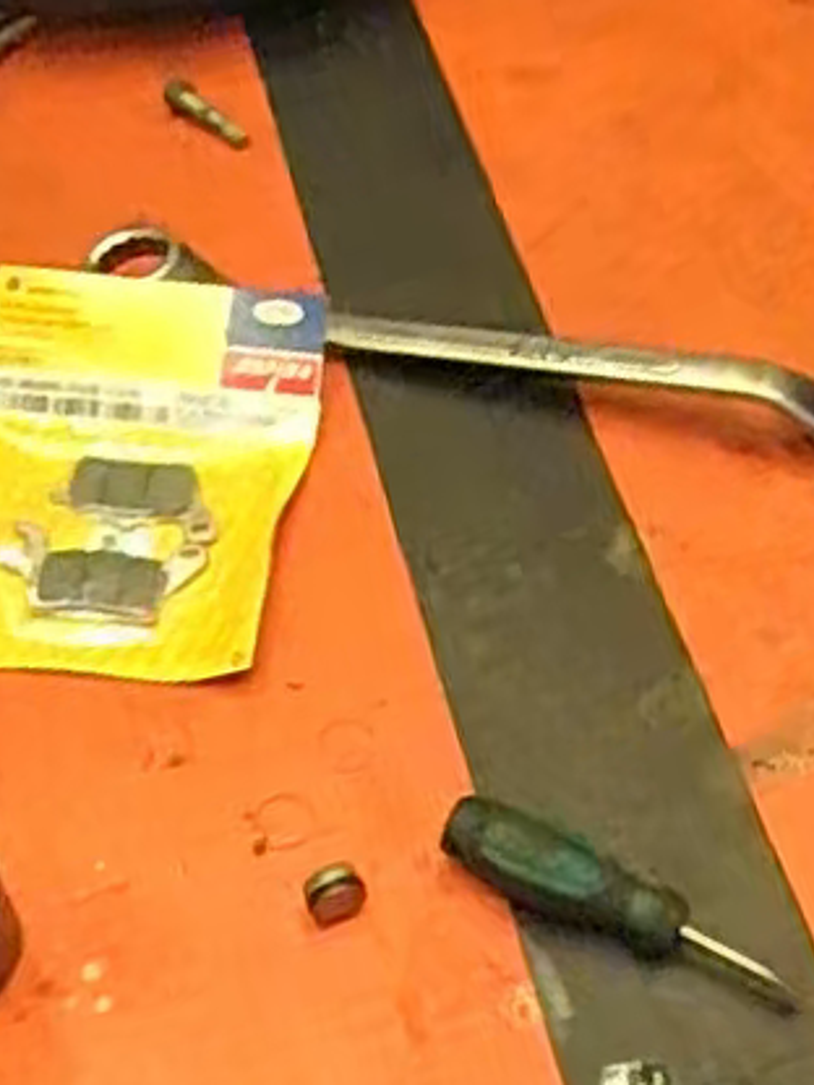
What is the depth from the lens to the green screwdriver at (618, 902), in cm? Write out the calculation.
Edges: (443, 824), (795, 1001)
Real size across the line of sight ≈ 13.8 cm
Size in the image = √((795 - 443)² + (1001 - 824)²) = 394 px
Focal length ≈ 1530 px
Distance from the camera = focal length × real size / size in the image = 1530 × 13.8 / 394 = 53.6 cm
